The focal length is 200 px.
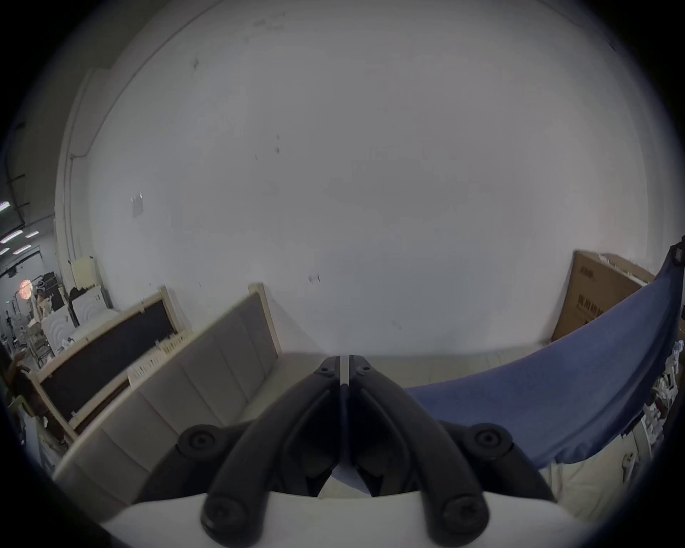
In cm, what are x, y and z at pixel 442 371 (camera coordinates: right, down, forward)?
(41.1, 39.9, 71.4)

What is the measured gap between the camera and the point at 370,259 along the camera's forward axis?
29.81 inches

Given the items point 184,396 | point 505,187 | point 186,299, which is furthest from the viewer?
point 186,299

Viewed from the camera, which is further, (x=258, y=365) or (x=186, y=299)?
(x=186, y=299)

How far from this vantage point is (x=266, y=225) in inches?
31.25

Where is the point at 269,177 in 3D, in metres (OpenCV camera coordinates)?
(-0.293, -0.393, 0.721)

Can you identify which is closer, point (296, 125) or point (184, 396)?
point (184, 396)

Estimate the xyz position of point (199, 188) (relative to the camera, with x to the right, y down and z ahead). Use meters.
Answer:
(-0.715, -0.434, 0.796)

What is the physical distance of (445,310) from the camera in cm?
76.1

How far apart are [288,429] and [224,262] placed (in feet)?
3.392

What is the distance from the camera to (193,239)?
904 millimetres

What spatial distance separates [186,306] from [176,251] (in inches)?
15.46

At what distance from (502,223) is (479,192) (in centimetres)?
15.2

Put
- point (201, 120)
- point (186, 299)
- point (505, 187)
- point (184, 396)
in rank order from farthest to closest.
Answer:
point (186, 299), point (201, 120), point (505, 187), point (184, 396)

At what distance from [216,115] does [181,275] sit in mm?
947

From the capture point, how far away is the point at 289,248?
0.808m

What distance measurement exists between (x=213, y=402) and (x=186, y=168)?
1.102 meters

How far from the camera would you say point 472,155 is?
540 mm

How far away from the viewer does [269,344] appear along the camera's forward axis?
0.883 m

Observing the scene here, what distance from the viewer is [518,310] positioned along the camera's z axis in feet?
2.251

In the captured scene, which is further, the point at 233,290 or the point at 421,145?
the point at 233,290

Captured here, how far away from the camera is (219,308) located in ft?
3.353

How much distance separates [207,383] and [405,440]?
0.703 m
